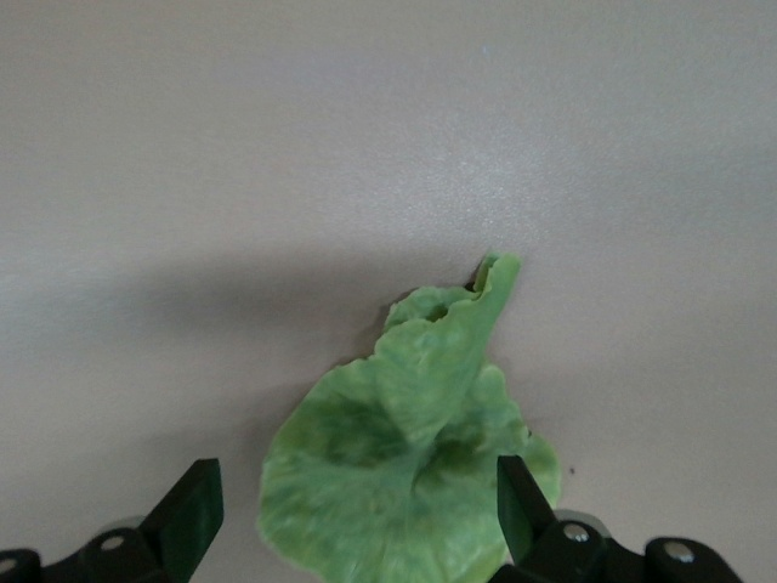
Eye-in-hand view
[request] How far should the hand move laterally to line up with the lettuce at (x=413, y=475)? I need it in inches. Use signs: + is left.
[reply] -0.8
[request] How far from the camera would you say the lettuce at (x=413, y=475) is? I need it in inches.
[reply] 7.4
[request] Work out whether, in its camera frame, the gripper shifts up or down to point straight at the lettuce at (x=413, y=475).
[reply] down
